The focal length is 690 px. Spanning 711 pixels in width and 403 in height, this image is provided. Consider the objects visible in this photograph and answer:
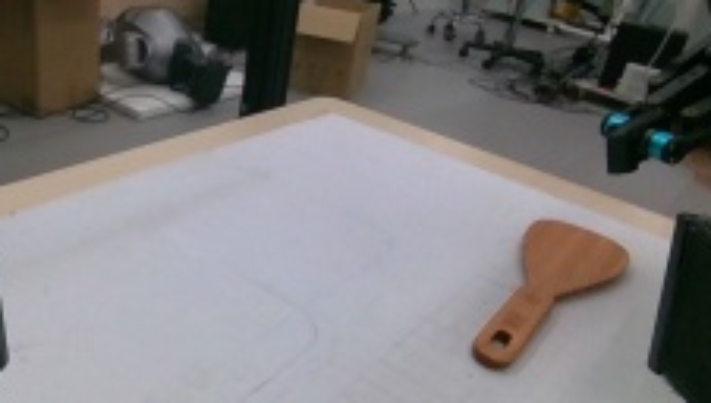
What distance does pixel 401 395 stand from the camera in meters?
0.371

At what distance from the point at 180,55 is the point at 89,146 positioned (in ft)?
2.065

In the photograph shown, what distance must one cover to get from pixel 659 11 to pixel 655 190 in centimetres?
148.6

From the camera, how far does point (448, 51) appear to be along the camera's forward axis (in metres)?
4.128

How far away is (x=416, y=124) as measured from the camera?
2.846 m

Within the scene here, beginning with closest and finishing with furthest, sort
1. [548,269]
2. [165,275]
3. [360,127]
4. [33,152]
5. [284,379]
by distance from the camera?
[284,379] < [165,275] < [548,269] < [360,127] < [33,152]

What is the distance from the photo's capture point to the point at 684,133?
39.9 centimetres

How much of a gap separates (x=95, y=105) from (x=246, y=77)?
3.035 feet

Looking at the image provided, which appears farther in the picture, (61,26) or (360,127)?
(61,26)

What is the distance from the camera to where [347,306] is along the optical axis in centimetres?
43.4

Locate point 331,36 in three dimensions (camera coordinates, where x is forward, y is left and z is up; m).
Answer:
(2.756, 0.103, 0.663)

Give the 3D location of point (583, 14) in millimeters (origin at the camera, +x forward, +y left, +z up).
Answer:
(4112, -1279, 1071)

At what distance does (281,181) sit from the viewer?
58.8 cm

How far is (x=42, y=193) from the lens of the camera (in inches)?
19.17

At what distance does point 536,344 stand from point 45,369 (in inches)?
11.39

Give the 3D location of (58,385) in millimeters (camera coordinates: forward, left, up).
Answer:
(319, 146, -91)

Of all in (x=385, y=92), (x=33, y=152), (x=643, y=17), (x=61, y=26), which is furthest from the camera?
(x=643, y=17)

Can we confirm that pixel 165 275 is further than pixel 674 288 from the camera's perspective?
Yes

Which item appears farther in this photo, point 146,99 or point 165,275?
point 146,99

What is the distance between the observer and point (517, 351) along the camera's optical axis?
41.7cm

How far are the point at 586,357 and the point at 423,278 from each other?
11.2 cm

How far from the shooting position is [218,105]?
98.89 inches

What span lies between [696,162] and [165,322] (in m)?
0.325
